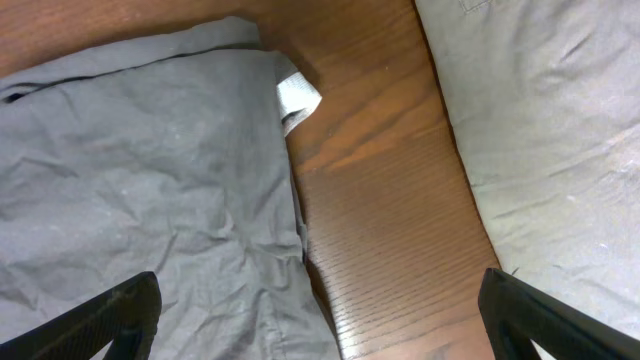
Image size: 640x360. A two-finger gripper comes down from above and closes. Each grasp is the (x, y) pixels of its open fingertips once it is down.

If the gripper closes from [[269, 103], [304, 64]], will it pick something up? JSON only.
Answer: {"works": true}

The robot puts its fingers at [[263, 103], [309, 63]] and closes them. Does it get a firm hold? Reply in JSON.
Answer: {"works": true}

